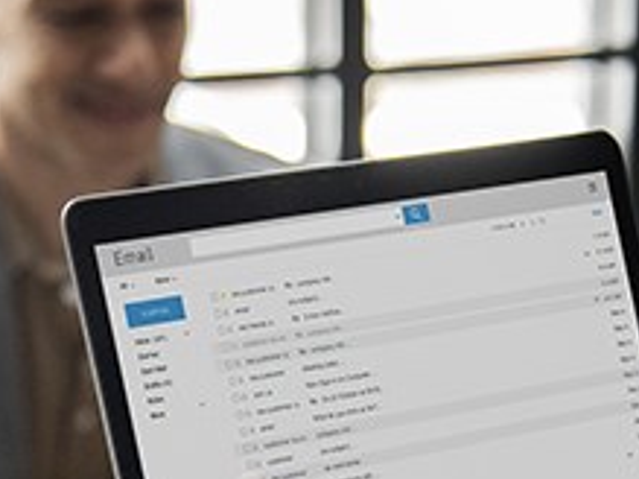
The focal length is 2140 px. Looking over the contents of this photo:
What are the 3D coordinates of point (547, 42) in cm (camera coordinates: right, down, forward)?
(34, -30, 331)

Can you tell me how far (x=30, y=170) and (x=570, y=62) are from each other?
147 cm

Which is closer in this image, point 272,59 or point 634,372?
point 634,372

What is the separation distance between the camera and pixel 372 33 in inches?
124

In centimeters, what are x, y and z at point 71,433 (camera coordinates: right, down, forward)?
(-22, 18, 192)

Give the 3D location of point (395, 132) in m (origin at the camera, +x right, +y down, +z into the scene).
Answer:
(0.11, -0.16, 3.23)

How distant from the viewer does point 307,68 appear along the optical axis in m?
3.11

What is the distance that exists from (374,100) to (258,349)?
2.14 metres

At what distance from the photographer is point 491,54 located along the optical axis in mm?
3248

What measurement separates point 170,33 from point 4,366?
34cm

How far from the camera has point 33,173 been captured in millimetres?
1968

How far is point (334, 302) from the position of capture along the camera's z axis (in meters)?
1.07

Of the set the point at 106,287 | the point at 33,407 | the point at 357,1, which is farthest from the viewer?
the point at 357,1

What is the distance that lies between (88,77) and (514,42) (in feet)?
4.85

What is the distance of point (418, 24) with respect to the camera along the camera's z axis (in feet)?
10.6

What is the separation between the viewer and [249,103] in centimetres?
311

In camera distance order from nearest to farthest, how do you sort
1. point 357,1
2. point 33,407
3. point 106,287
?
point 106,287, point 33,407, point 357,1

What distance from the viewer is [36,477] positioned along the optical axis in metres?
1.92

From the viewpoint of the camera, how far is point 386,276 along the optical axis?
1.10 metres

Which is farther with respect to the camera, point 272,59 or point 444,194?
point 272,59

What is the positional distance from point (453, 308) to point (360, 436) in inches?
3.6

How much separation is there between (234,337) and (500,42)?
231 centimetres

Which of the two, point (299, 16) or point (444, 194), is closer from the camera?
point (444, 194)
